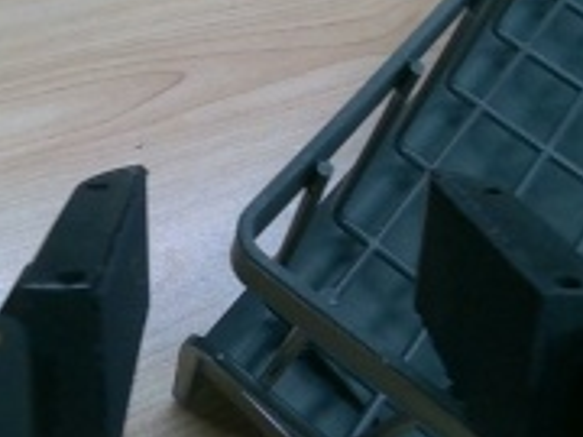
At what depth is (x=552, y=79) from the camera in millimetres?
246

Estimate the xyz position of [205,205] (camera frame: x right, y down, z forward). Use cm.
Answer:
(-2.7, -0.4, 21.3)

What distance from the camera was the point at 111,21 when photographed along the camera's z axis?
23.7 cm

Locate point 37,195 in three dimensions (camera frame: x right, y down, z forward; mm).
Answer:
(-76, -7, 202)

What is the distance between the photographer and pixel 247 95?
0.235 meters

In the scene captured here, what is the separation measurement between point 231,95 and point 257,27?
3.2cm

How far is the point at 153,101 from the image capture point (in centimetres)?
22.6

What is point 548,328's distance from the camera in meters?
0.076

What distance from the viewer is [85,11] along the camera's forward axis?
23.6 cm

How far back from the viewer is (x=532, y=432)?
8.0cm

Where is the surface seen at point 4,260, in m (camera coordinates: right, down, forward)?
(-0.081, 0.012, 0.192)

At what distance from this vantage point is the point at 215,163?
221 millimetres

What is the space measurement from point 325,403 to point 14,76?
0.140m

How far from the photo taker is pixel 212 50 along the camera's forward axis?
240 mm

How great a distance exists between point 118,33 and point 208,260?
0.088 m
